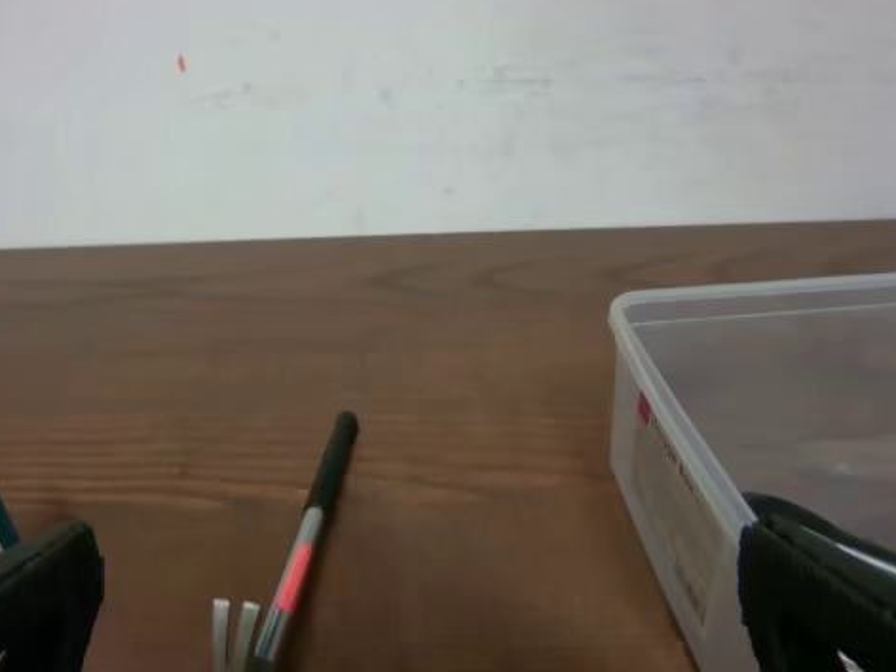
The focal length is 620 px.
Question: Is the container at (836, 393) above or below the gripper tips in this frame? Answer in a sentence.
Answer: In the frame, the container at (836, 393) is above the gripper tips.

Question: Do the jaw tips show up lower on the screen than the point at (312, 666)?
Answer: No.

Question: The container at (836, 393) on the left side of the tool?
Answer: no

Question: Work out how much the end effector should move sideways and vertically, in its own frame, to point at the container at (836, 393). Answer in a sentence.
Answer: In the gripper frame, pointing the fingers straight at the container at (836, 393) calls for a shift of 235 mm to the right and 119 mm down.

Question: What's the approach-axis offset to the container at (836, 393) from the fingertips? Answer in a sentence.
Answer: Moving straight along its axis, the tool tip reaches the level of the container at (836, 393) after 237 mm.

